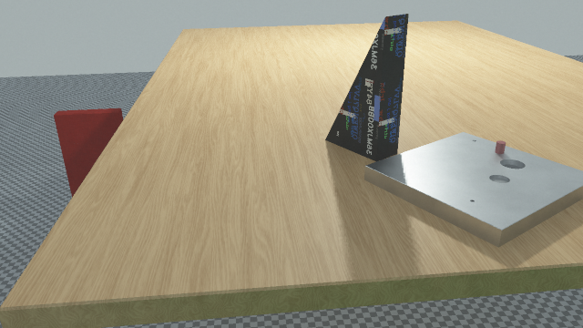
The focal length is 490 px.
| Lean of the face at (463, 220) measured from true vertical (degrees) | 0° |
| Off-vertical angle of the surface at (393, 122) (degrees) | 0° |
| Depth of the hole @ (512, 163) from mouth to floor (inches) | 0.3 inches |
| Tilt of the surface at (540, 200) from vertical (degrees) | 90° |
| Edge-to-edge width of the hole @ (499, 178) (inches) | 0.9 inches |
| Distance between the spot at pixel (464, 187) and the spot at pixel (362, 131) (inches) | 6.8 inches |
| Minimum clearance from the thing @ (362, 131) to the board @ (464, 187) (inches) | 1.2 inches |
